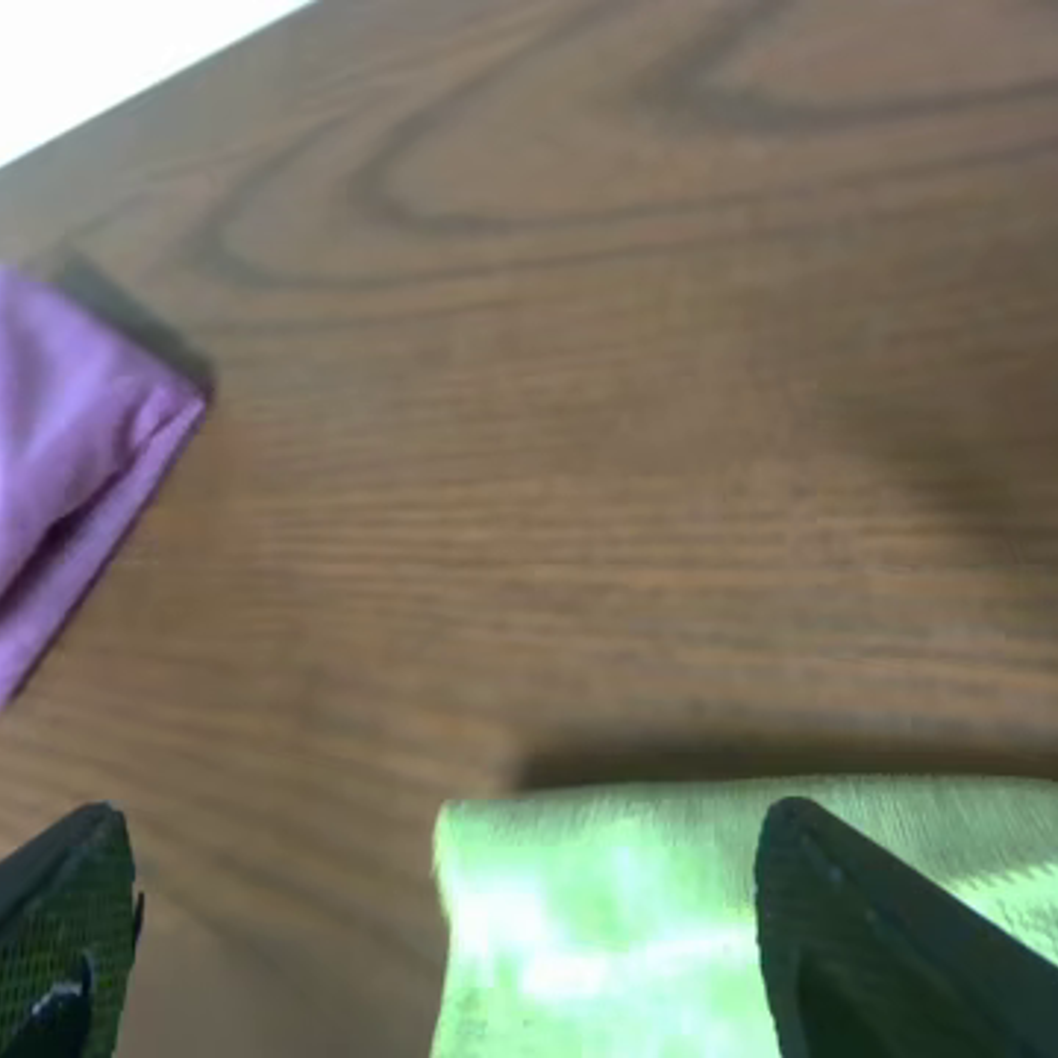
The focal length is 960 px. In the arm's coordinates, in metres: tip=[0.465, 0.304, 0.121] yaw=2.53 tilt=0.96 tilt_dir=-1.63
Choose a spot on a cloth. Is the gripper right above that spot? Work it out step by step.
Cloth: at (19, 486)
Spot straight below the gripper: (814, 869)
Error right in the image ~ -0.228 m
Error up in the image ~ 0.119 m
Image right, in the arm's axes = (cos(yaw), sin(yaw)) = (cos(2.53), sin(2.53)) = (-0.819, 0.574)
Image up, in the arm's axes = (-sin(yaw), cos(yaw)) = (-0.574, -0.819)
Move = error right * image right + error up * image up = -0.228 * (-0.819, 0.574) + 0.119 * (-0.574, -0.819) = (0.118, -0.228) m
New position = tip + move = (0.465, 0.304) + (0.118, -0.228) = (0.583, 0.076) m
Distance to move = sqrt(0.118**2 + (-0.228)**2) = 0.257 m
Lined up (within 0.02 m)? 0.257 >= 0.02, so no
